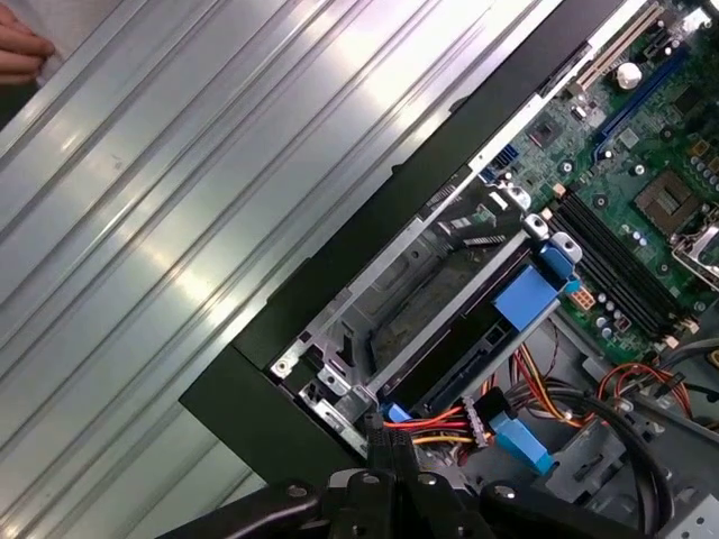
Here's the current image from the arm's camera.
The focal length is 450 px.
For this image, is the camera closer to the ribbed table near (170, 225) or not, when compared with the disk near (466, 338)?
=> No.
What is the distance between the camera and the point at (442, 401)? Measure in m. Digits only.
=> 0.22
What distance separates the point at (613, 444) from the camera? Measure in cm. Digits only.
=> 32
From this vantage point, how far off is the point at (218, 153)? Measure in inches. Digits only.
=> 14
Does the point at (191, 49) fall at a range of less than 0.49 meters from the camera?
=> Yes.
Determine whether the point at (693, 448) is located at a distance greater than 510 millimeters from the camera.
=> No.
